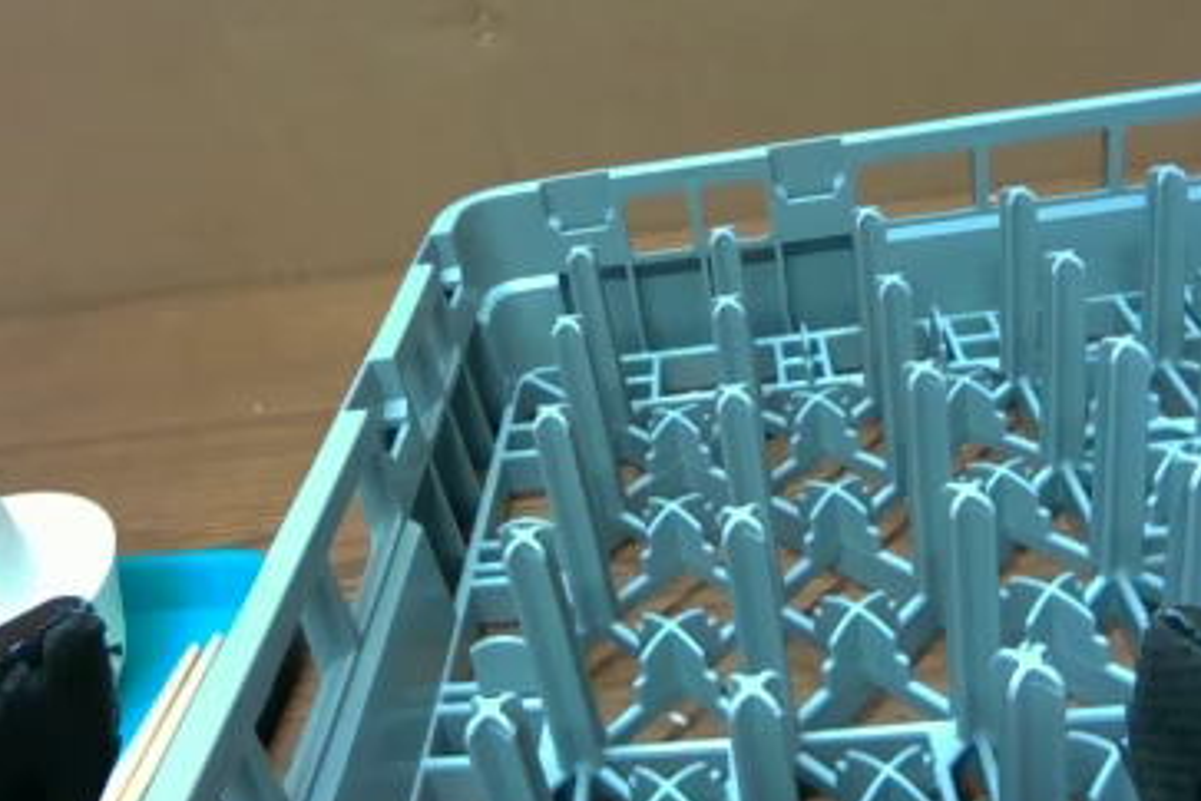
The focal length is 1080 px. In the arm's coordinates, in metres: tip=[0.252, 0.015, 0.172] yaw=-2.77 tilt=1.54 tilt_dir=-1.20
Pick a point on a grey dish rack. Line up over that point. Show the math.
Grey dish rack: at (802, 531)
Going straight down, the gripper lands: below the image
Error right in the image ≈ 0.031 m
Error up in the image ≈ 0.226 m
Image right, in the arm's axes = (cos(yaw), sin(yaw)) = (cos(-2.77), sin(-2.77)) = (-0.932, -0.363)
Image up, in the arm's axes = (-sin(yaw), cos(yaw)) = (0.363, -0.932)
Move = error right × image right + error up × image up = 0.031 × (-0.932, -0.363) + 0.226 × (0.363, -0.932) = (0.053, -0.222) m
Goal = tip + move = (0.252, 0.015) + (0.053, -0.222) = (0.305, -0.207) m
Distance to move = √(0.053² + (-0.222)²) = 0.228 m
Lined up to begin with (within 0.02 m)? 0.228 ≥ 0.02, so no
